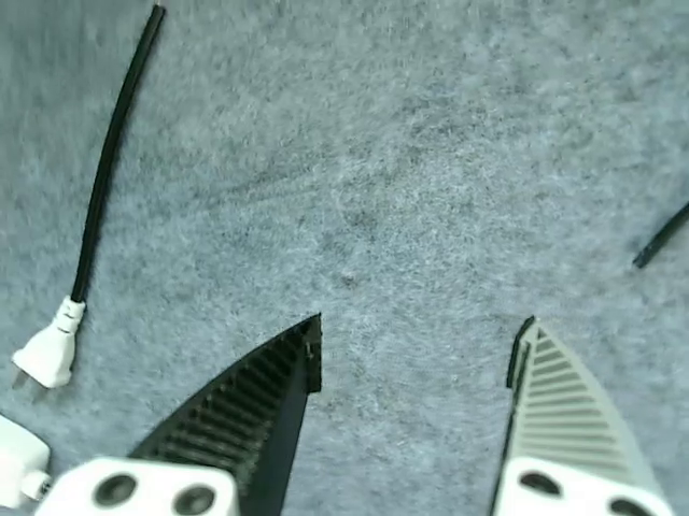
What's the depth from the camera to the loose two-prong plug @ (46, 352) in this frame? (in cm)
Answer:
20.5 cm
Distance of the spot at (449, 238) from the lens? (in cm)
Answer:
17.0 cm
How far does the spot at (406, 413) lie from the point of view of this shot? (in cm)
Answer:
18.4 cm
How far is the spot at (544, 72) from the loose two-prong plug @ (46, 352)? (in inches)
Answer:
8.6 in
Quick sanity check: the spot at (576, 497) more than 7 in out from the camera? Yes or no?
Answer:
no
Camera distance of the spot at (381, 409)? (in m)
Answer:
0.185 m
